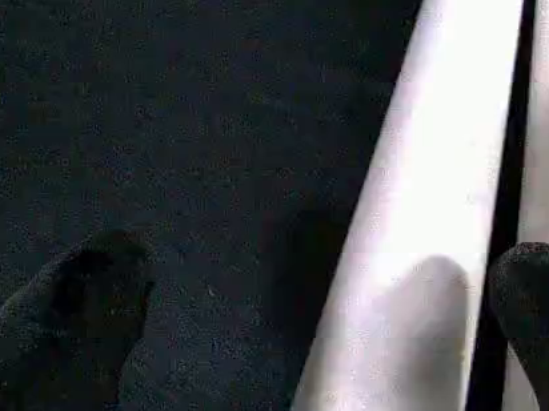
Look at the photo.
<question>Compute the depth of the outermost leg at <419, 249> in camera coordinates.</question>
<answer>Somewhere near 0.110 m.</answer>
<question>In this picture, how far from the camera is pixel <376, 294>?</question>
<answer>0.106 m or so.</answer>
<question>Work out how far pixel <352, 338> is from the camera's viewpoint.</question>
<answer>It's roughly 0.102 m from the lens.</answer>
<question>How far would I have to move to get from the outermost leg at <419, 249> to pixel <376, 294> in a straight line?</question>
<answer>The distance is about 0.014 m.</answer>
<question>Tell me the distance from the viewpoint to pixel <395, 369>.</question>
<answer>It's roughly 0.099 m from the lens.</answer>
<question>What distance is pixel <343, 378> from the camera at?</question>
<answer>Looks like 0.099 m.</answer>
